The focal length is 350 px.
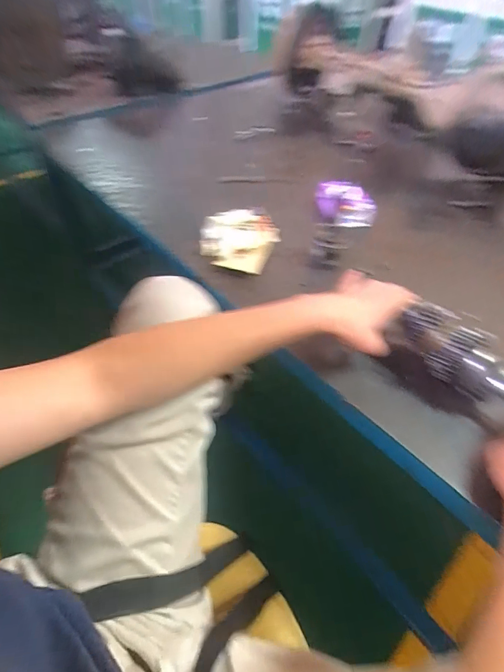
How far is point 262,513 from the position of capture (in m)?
0.794

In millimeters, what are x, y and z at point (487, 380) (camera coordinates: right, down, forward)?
(272, 51, 403)

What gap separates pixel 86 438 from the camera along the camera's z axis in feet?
1.277

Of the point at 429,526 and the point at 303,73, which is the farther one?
the point at 303,73

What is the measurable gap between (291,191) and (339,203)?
0.812 feet

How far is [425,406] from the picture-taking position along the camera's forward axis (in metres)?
0.441

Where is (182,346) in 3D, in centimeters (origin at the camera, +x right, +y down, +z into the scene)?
(-7.0, 1.0, 35.2)

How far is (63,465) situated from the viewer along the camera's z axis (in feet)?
1.314

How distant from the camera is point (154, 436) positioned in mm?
390

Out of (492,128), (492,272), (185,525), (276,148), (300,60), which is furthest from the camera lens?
(300,60)

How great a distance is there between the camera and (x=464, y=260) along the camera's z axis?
25.16 inches

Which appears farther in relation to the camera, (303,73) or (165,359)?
(303,73)

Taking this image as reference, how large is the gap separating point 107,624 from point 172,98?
1.481 meters

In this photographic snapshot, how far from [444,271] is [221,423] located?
568 mm

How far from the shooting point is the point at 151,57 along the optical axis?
1.204 meters

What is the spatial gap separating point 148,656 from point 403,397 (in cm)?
38.5

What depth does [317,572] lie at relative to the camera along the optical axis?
0.728 meters

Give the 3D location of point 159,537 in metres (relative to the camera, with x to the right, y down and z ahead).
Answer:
(-0.103, 0.224, 0.388)

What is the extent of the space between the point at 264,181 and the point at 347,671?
863 millimetres

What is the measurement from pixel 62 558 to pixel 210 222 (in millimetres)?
522

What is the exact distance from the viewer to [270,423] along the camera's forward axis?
2.626ft

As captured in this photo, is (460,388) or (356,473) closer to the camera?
(460,388)

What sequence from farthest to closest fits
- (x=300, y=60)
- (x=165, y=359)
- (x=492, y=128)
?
(x=300, y=60)
(x=492, y=128)
(x=165, y=359)
